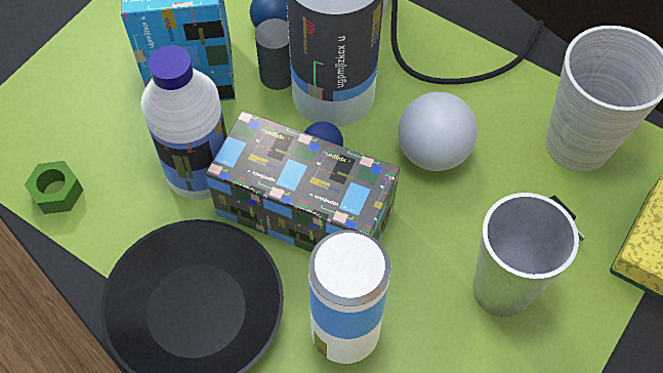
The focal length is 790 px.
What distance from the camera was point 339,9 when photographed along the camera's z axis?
581mm

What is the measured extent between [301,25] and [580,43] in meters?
0.220

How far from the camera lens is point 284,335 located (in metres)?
0.620

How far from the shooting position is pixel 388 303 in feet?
2.080

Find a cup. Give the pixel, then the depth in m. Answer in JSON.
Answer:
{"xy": [610, 79], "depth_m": 0.670}

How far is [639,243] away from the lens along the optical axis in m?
0.625

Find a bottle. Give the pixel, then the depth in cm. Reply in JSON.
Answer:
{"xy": [182, 120], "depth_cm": 58.2}

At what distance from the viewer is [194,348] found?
61.0cm

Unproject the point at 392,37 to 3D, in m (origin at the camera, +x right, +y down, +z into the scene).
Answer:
(0.058, -0.142, 0.759)

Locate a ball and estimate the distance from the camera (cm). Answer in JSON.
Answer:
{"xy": [438, 131], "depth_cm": 64.1}

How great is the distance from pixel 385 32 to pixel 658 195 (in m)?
0.290

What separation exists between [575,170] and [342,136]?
205 millimetres

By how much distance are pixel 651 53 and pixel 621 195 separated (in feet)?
0.410

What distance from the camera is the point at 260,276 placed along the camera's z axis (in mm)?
628

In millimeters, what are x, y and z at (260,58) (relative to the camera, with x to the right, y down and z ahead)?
(-63, -113, 705)

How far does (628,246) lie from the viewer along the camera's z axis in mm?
624

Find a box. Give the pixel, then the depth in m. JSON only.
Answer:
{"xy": [177, 8], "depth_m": 0.616}

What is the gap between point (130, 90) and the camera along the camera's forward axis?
73.4 centimetres
